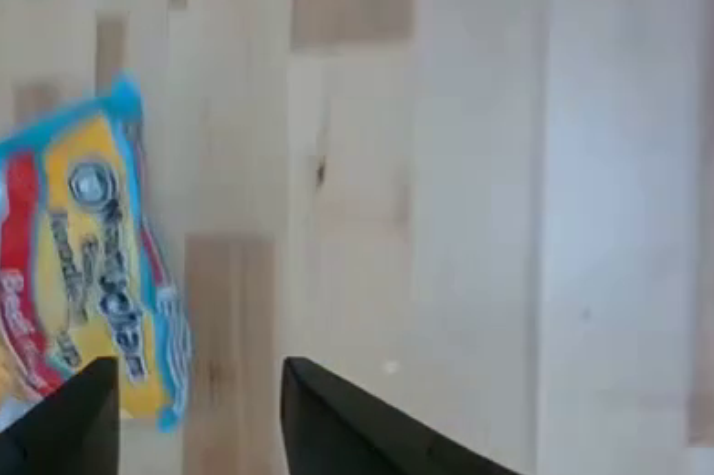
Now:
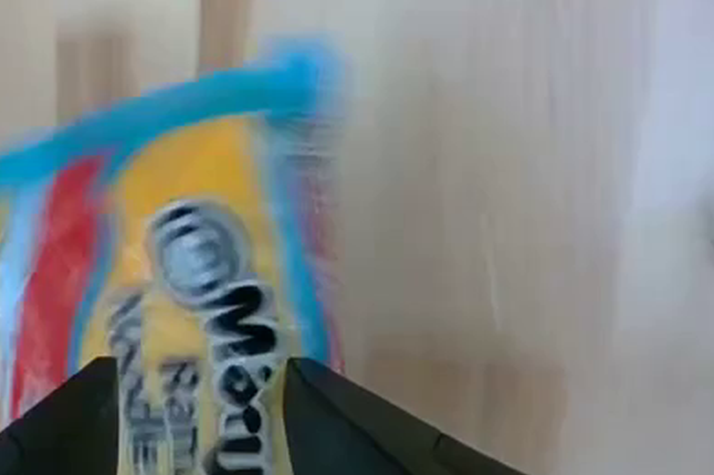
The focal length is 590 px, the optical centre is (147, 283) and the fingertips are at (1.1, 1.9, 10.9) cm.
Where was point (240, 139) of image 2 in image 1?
[104, 125]
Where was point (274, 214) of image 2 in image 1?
[125, 161]
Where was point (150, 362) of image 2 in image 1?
[75, 243]
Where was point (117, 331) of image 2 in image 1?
[56, 231]
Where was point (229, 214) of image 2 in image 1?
[104, 164]
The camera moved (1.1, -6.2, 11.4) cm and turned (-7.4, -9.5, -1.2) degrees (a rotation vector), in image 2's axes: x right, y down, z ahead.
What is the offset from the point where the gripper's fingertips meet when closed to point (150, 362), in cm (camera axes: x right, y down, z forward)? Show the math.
In image 1: (75, 243)
Lens distortion: small
Without the rotation = (75, 243) rotated by (7.4, 9.5, 1.2) degrees = (175, 165)
Shift in y = 165 − 362 = -197 px
Pixels from centre = 165 − 283 = -118 px
Depth = (focal length × move down − pixels from centre × move ahead) ÷ shift = (590 × (-6.2) − (-118) × 11.4) ÷ (-197) = (-3658 − (-1345.2)) ÷ (-197) = -2312.8 ÷ (-197) = 11.7 cm
Right of the camera = (x − centre x) × depth ÷ focal length = (150 − 147) × 11.7 ÷ 590 = 0.1 cm
Down from the camera = (y − centre y) × depth ÷ focal length = (362 − 283) × 11.7 ÷ 590 = 1.6 cm
From the fingertips = (right, down, depth) − fingertips = (0.1, 1.6, 11.7) − (1.1, 1.9, 10.9) = (-1.0, -0.3, 0.8) cm
Would the fingertips close on that exact spot? maybe
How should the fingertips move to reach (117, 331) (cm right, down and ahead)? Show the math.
In image 1: (56, 231)
Lens distortion: small
Without the rotation = (56, 231) rotated by (7.4, 9.5, 1.2) degrees = (156, 153)
Shift in y = 153 − 331 = -178 px
Pixels from centre = 153 − 283 = -130 px
Depth = (focal length × move down − pixels from centre × move ahead) ÷ shift = (590 × (-6.2) − (-130) × 11.4) ÷ (-178) = (-3658 − (-1482)) ÷ (-178) = -2176 ÷ (-178) = 12.2 cm
Right of the camera = (x − centre x) × depth ÷ focal length = (117 − 147) × 12.2 ÷ 590 = -0.6 cm
Down from the camera = (y − centre y) × depth ÷ focal length = (331 − 283) × 12.2 ÷ 590 = 1.0 cm
From the fingertips = (right, down, depth) − fingertips = (-0.6, 1.0, 12.2) − (1.1, 1.9, 10.9) = (-1.7, -0.9, 1.3) cm
Would the fingertips close on that exact spot? maybe
